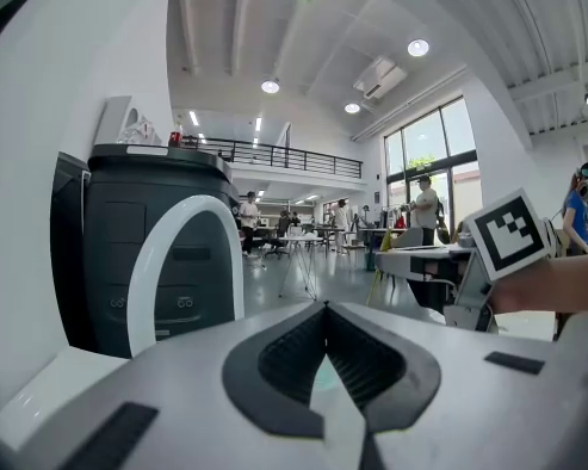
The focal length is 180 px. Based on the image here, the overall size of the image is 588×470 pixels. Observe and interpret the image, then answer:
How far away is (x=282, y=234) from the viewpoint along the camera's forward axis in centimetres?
406.0

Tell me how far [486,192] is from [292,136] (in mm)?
5585

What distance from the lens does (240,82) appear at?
4.25 m

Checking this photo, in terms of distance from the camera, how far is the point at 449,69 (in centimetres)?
219.0

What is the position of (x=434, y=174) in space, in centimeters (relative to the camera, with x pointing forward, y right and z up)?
(390.3, 387.5, 162.7)

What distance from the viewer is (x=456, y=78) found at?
225.5cm

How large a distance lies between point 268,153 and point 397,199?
4.47 metres

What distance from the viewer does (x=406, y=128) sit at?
14.591 feet

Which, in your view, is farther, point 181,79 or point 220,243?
point 181,79

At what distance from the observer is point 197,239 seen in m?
0.57

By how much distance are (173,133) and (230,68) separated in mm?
5387

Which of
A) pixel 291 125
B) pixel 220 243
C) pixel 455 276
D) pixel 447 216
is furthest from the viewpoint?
pixel 291 125

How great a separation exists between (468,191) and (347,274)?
3.77 meters

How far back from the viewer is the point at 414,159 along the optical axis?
441.2 cm

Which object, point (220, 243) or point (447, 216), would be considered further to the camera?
point (447, 216)

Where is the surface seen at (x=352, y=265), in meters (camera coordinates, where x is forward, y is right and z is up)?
(3.356, 1.115, -0.605)

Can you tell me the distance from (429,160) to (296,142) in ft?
13.72

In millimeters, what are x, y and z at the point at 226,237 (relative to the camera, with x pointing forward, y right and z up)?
(659, -250, -13)

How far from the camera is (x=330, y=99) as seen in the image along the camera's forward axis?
4.91 meters

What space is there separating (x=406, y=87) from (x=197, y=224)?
5958 mm

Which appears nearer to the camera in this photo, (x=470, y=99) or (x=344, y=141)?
(x=470, y=99)

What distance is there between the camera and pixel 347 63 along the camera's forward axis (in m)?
3.38

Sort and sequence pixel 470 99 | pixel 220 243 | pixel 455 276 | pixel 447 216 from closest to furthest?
pixel 455 276 < pixel 220 243 < pixel 470 99 < pixel 447 216
